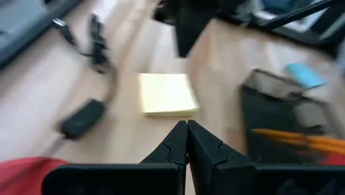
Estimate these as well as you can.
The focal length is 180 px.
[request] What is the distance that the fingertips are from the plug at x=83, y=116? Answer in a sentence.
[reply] That's about 14.5 cm.
